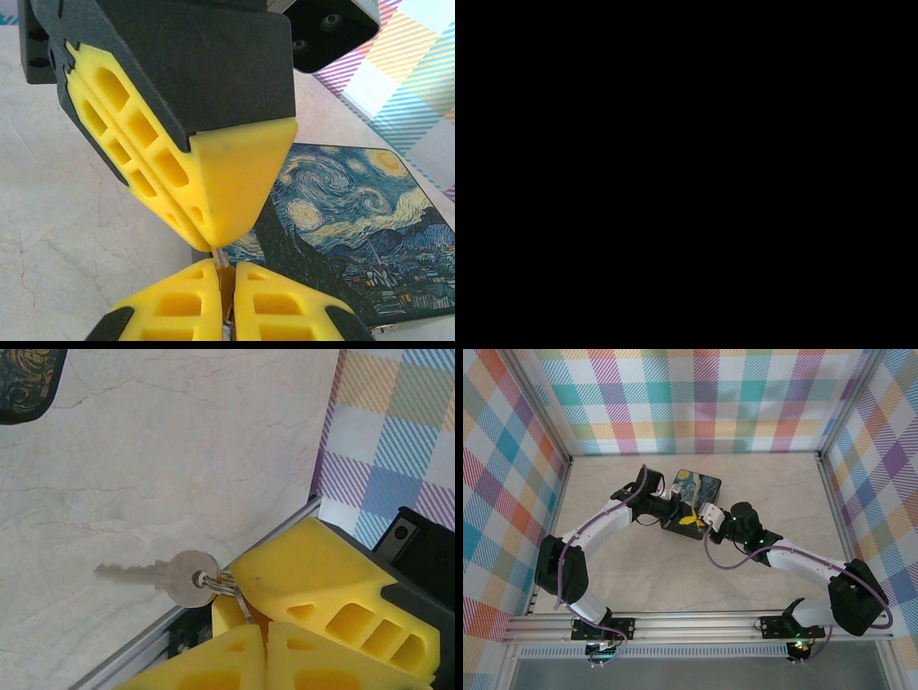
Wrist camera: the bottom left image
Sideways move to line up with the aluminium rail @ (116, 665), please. Maybe 13.7 cm left.
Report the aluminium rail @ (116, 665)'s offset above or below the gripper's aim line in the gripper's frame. Jog 24.4 cm down.
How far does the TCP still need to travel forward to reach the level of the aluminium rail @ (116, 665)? 20.5 cm.
